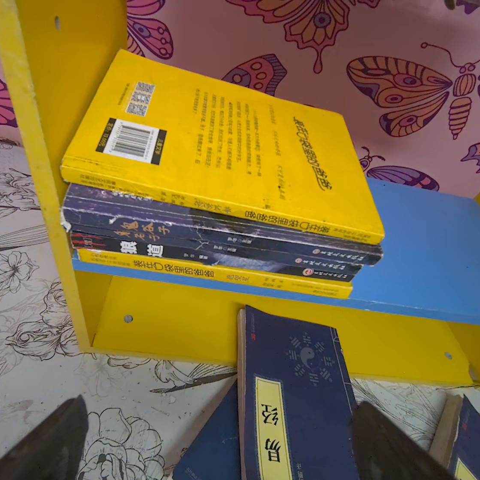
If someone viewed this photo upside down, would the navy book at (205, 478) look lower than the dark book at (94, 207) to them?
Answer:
no
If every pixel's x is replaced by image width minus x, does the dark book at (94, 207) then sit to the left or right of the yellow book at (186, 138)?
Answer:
right
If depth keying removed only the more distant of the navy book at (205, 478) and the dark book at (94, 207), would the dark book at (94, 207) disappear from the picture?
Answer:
no
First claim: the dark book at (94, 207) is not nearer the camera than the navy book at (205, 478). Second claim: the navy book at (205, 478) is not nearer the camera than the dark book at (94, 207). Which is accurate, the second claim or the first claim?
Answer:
the second claim
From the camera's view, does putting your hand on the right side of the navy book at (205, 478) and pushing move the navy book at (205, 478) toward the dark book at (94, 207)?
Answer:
yes
